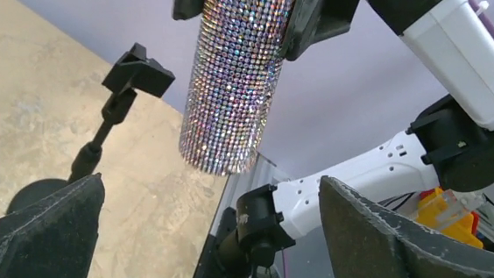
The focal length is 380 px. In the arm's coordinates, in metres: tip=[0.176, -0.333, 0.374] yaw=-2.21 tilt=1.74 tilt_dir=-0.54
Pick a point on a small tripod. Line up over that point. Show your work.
Small tripod: pixel (138, 73)
Going straight down, the gripper lands: below the picture
Error right in the picture ≈ -0.032 m
Error up in the picture ≈ 0.188 m
Picture right, in the arm's axes = (cos(yaw), sin(yaw)) = (cos(-2.21), sin(-2.21)) = (-0.597, -0.803)
Picture up, in the arm's axes = (-sin(yaw), cos(yaw)) = (0.803, -0.597)
Move = error right × picture right + error up × picture up = -0.032 × (-0.597, -0.803) + 0.188 × (0.803, -0.597) = (0.170, -0.087) m
New position = tip + move = (0.176, -0.333) + (0.170, -0.087) = (0.346, -0.420) m
Distance to move = √(0.170² + (-0.087)²) = 0.191 m
Already lined up (within 0.02 m)? 0.191 ≥ 0.02, so no
